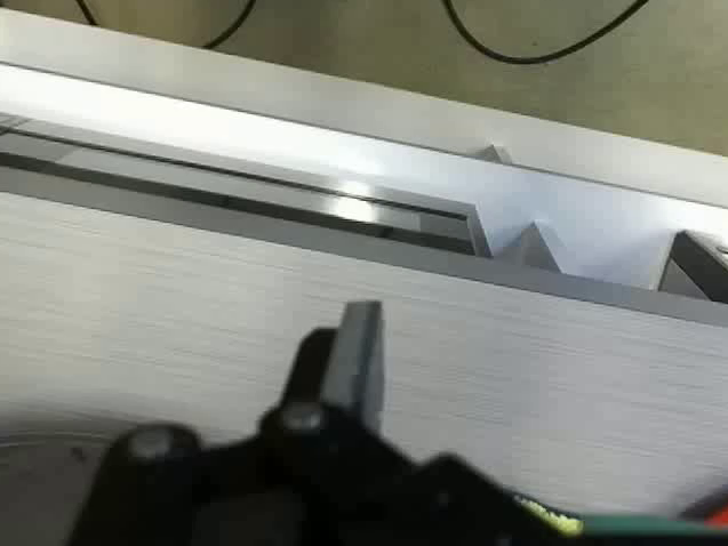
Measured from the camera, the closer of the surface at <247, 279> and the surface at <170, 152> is the surface at <247, 279>.
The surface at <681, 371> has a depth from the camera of 42.7 centimetres.
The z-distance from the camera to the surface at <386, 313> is 42.8 centimetres.
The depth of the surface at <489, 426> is 44.4 centimetres.
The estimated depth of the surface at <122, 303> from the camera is 43.7 centimetres.
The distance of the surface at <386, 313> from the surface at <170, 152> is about 43.6 centimetres.
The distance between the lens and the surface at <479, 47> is 135.1 centimetres.
